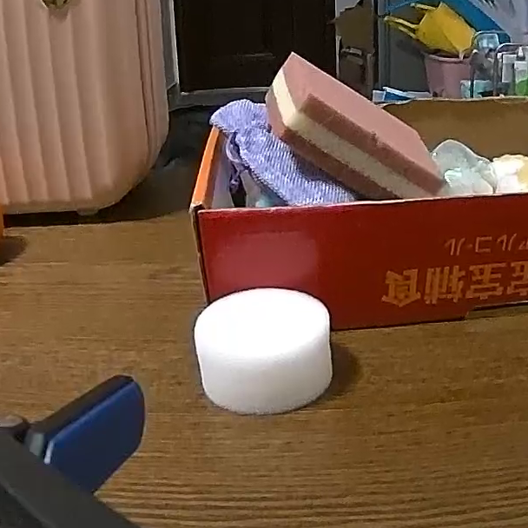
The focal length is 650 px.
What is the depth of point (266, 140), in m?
0.373
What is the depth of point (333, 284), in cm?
31.9
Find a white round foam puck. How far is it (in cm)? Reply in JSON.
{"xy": [261, 341], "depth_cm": 27.0}
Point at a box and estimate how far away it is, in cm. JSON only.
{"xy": [421, 259], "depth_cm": 31.9}
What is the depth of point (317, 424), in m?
0.265
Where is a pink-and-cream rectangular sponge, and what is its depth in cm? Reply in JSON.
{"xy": [339, 129], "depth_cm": 33.9}
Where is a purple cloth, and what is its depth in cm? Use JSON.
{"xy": [252, 149], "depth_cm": 37.1}
